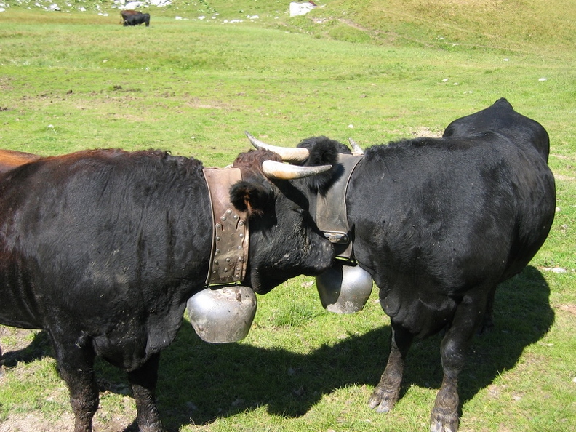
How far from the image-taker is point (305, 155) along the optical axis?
438cm

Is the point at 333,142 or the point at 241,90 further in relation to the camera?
the point at 241,90

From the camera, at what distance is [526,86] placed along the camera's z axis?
20.5 metres

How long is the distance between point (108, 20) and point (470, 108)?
3442 cm

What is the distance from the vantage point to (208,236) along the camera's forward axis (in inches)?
160

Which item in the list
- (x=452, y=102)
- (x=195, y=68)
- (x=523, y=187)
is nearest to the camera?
(x=523, y=187)

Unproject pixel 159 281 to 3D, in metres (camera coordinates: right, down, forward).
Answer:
(-0.89, 0.46, 4.06)

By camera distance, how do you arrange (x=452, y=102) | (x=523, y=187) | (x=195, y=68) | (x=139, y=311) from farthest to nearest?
(x=195, y=68)
(x=452, y=102)
(x=523, y=187)
(x=139, y=311)

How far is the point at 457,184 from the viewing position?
4516 mm

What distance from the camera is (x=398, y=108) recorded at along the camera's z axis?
18.3 meters

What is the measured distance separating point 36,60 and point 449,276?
27.9 metres

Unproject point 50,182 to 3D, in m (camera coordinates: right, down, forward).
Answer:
(-1.66, -0.24, 4.09)

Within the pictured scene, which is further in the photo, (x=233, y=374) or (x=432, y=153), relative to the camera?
(x=233, y=374)

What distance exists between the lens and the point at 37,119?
53.2 feet

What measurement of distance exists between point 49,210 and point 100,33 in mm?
33746

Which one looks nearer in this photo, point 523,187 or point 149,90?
point 523,187

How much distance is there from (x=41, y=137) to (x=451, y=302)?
12259 mm

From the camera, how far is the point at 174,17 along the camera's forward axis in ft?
163

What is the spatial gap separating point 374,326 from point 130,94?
1617 centimetres

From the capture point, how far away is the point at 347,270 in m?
4.64

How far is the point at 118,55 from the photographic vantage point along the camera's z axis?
28672mm

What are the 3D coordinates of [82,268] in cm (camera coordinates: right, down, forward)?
(-136, 35, 388)

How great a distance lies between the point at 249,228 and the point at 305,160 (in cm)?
72
